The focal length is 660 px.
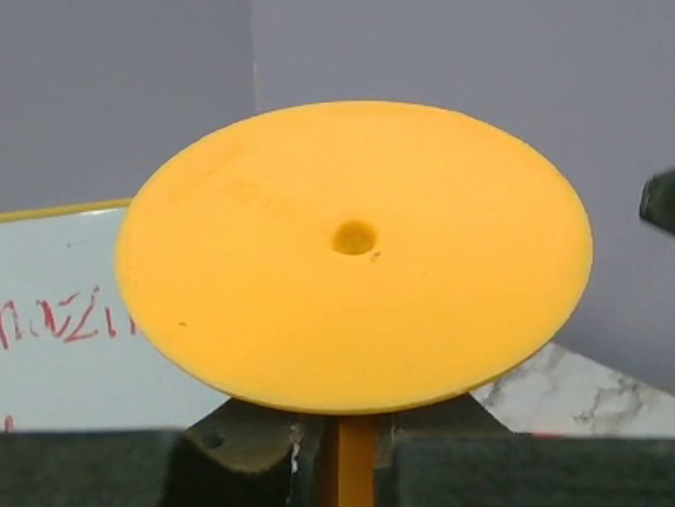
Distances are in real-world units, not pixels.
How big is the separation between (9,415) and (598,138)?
565mm

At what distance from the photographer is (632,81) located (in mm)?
587

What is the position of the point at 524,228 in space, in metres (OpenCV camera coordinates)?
(0.030, -0.004, 0.105)

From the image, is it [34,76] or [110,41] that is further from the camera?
[110,41]

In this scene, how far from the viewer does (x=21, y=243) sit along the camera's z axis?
1.677ft

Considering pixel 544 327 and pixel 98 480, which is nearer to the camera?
pixel 98 480

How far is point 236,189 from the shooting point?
0.379 ft

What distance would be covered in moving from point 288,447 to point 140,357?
47.5 centimetres

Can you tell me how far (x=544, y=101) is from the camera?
2.137 ft

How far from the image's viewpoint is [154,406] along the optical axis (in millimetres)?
522

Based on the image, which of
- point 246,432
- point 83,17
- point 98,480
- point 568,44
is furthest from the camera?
point 83,17

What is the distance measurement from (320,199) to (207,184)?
20mm

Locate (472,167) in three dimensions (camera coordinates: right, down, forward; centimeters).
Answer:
(2.4, -1.5, 11.6)

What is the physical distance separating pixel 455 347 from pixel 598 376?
672 mm

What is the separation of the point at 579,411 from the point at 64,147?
592 mm

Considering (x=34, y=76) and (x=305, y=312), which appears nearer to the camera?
(x=305, y=312)

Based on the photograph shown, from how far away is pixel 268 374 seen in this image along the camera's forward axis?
0.293 ft

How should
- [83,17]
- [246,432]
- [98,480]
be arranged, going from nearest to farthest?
[98,480] → [246,432] → [83,17]

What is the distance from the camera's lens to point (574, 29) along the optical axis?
594mm

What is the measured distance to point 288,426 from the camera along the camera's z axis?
0.08 m

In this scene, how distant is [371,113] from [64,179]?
0.65m

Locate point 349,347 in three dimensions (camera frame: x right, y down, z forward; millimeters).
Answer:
(2, 13, 91)

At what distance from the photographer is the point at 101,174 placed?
74.8 cm
